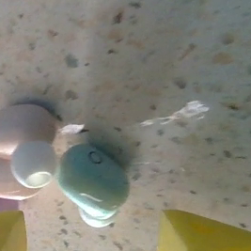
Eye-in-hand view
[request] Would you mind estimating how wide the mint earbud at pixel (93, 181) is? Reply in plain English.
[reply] 16 millimeters
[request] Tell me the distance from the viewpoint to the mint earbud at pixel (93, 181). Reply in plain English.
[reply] That's 94 millimeters.
